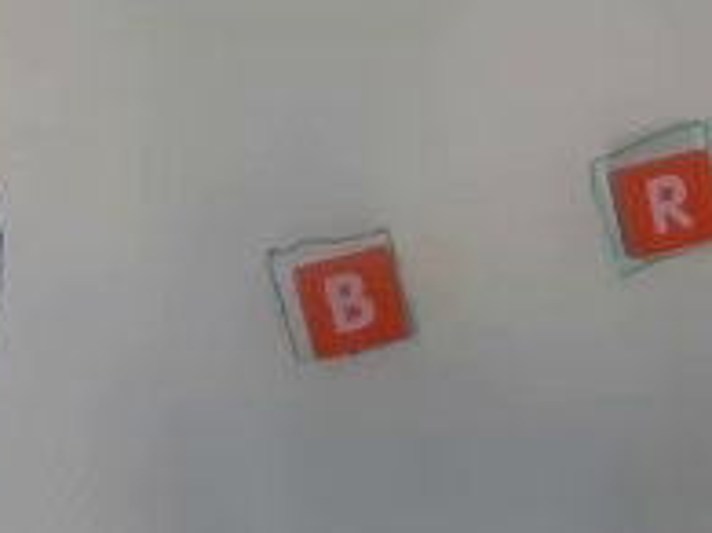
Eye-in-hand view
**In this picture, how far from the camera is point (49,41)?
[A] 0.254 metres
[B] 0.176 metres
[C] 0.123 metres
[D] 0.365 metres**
[D]

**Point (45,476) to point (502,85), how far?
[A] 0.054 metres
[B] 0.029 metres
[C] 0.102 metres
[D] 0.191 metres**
[D]

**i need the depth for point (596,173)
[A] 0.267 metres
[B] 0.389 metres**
[B]

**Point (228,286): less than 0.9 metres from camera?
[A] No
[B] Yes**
[B]

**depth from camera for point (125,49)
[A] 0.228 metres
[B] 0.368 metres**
[B]

